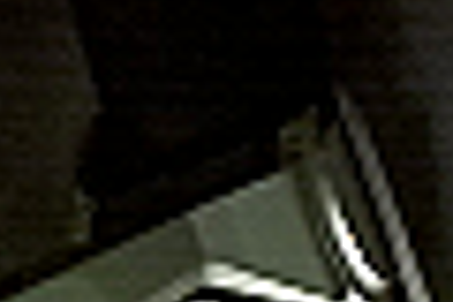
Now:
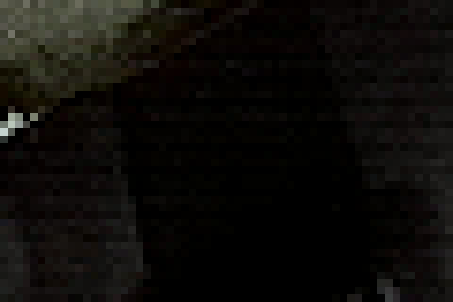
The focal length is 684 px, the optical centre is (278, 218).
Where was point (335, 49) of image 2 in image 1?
out of view
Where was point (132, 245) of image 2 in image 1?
[80, 77]
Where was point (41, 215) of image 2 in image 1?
out of view
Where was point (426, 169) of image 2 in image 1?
out of view
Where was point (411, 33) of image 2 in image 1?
out of view
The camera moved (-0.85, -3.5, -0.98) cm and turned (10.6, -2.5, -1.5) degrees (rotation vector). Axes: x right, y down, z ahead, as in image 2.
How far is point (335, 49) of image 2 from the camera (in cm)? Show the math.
Match in image 1: out of view, so can't triangulate
Estimated depth ≈ 45.7 cm
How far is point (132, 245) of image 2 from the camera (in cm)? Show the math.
Match in image 1: (80, 77)
Lens distortion: small
With the camera's turn undone = (80, 77) rotated by (-10.6, 2.5, 1.5) degrees = (118, 202)
Parallax in y = 202 - 245 = -43 px
Pixels from centre = 202 - 218 = -16 px
Depth = (focal length · move down - pixels from centre · move ahead) / parallax = (684 · (-3.5) - (-16) · (-0.98)) / (-43) = (-2394 - 15.68) / (-43) = -2409.68 / (-43) = 56.0 cm
